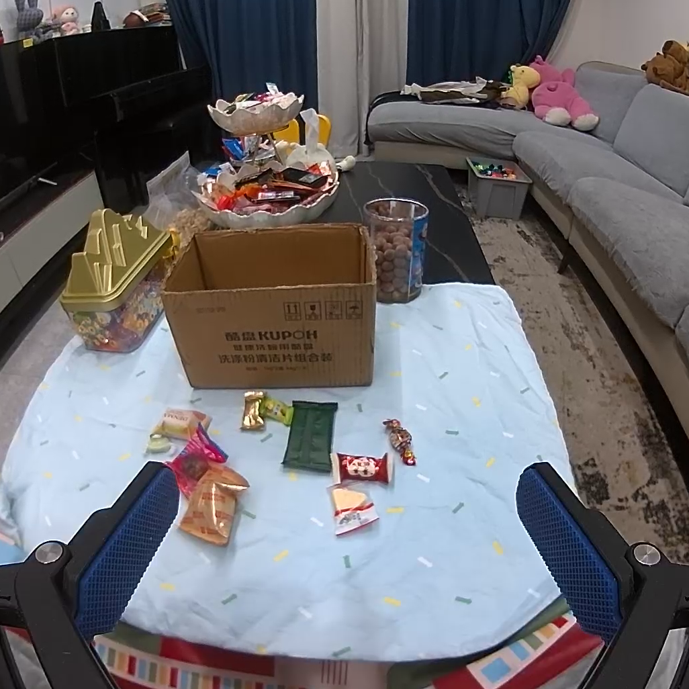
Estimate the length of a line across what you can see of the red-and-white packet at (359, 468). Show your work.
Actual size ~ 6.3 cm
Edges: (332, 468), (392, 468)
Apparent size = 392 - 332 = 60 px
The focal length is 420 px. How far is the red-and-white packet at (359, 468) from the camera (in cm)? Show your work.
Depth = focal length * actual size / apparent size = 420 * 6.3 / 60 = 44.1 cm
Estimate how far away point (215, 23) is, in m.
2.04
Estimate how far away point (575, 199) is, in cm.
119.0
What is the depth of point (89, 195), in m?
1.54
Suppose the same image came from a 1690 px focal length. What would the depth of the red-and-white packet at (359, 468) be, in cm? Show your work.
Depth = focal length * actual size / apparent size = 1690 * 6.3 / 60 = 177.4 cm
